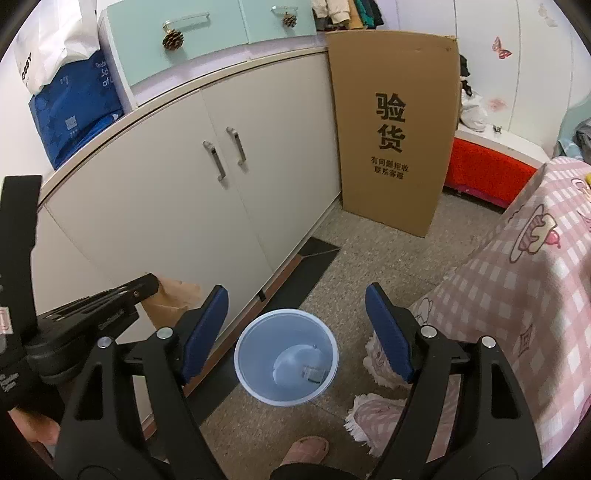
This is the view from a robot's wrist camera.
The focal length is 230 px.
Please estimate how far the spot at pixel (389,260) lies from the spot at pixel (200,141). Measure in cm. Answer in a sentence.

Going straight from the spot at pixel (389,260) to the spot at pixel (200,141) covers 80.4cm.

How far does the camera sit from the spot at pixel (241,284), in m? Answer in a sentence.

The distance between the lens and the spot at pixel (241,284) is 0.706m.

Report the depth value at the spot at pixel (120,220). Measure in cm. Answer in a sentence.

The spot at pixel (120,220) lies at roughly 33.3cm from the camera.

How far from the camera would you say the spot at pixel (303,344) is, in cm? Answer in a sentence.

The spot at pixel (303,344) appears at a camera distance of 65.8cm.

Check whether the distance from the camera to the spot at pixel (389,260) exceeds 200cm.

No.

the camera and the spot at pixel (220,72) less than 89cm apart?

Yes.

